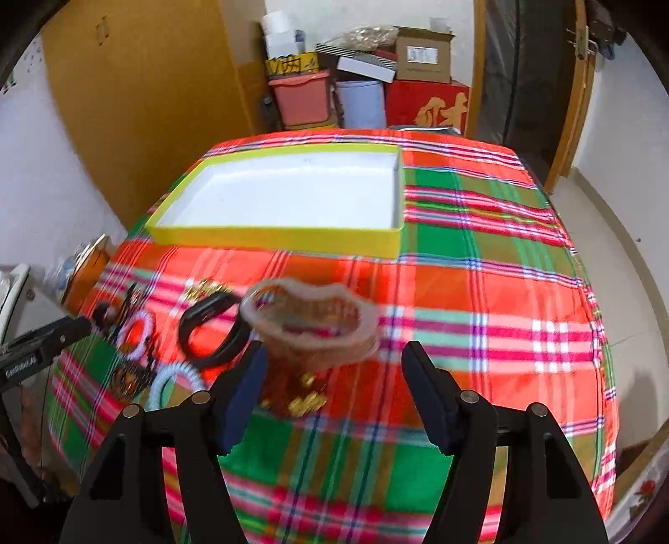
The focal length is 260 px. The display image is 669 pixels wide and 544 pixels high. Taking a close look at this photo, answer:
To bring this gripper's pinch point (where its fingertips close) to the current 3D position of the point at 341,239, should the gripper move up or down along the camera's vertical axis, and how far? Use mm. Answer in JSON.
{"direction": "up", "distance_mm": 69}

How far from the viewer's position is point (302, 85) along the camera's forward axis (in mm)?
724

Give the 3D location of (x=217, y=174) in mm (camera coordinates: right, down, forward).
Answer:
(-174, -161, 336)

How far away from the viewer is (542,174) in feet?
3.831

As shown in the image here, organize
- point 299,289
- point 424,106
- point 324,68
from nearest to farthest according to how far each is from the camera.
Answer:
point 299,289 → point 324,68 → point 424,106

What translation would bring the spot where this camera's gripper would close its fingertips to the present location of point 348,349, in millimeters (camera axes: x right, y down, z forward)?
(8, 2, 13)

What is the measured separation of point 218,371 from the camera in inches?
6.52

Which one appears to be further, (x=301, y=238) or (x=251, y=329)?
(x=301, y=238)

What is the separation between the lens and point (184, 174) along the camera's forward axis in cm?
38.1

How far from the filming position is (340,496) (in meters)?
0.111

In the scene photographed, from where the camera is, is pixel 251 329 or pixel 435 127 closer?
pixel 251 329

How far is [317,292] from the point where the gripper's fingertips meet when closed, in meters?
0.043

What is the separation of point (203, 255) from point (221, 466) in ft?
0.642

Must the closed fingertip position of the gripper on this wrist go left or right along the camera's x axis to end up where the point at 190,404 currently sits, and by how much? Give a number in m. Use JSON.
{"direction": "left", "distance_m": 0.048}

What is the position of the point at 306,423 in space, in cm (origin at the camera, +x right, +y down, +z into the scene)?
(-1.6, 8.8, 14.1)

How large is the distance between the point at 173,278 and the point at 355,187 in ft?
0.715

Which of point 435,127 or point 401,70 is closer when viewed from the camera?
point 401,70

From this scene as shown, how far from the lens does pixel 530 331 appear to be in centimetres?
15.3

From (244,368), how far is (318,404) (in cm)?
7.4

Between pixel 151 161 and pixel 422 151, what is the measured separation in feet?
2.985

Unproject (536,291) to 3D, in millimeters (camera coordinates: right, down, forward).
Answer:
(175, 9, 170)

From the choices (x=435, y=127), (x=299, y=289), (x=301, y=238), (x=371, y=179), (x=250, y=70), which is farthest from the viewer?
(x=435, y=127)

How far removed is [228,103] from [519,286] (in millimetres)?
813

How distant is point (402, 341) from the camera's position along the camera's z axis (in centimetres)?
16.6

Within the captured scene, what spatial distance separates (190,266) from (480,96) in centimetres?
145.6

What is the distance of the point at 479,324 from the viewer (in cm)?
16.4

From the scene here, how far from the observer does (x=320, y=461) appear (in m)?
0.126
